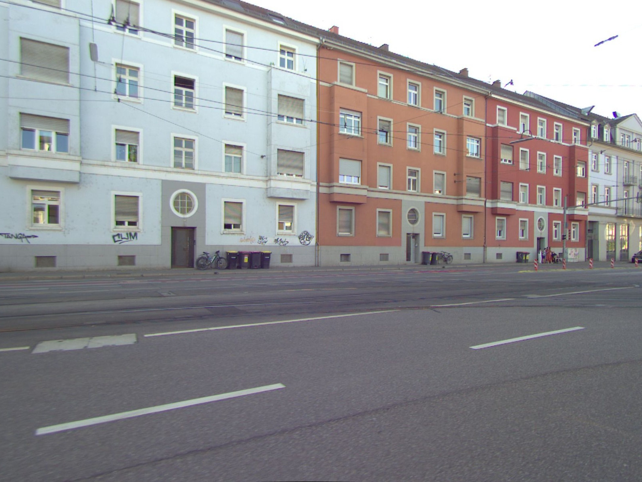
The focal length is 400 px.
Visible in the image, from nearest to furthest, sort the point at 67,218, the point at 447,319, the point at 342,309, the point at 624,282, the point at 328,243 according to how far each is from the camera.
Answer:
the point at 447,319, the point at 342,309, the point at 624,282, the point at 67,218, the point at 328,243

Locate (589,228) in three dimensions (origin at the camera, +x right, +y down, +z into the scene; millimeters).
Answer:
(32190, -1402, 48383)

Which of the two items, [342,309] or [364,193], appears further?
[364,193]

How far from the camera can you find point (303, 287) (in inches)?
499

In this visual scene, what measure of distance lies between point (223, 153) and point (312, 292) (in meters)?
15.6

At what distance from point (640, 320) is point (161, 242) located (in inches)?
817

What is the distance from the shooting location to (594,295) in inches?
456

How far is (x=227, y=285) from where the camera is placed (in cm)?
1327

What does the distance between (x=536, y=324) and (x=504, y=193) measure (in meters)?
34.2

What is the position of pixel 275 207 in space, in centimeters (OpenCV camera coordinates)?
(-299, -213, 2569)

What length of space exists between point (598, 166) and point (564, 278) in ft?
132

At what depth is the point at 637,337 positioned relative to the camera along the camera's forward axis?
6334 mm

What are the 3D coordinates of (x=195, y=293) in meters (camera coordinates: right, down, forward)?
(-3.57, 1.42, 11.09)

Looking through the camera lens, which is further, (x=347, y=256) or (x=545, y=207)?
(x=545, y=207)

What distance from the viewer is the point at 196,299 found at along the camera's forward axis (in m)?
9.72

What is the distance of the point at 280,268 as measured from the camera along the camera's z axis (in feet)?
78.7

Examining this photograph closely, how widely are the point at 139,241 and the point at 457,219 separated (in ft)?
85.0

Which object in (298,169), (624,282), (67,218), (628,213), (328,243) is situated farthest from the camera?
(628,213)

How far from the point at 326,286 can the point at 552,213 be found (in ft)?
128

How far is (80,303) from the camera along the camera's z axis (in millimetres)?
8736

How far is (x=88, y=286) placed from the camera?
42.6 ft

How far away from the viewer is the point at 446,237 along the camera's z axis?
34.4 m

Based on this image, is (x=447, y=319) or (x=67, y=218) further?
(x=67, y=218)
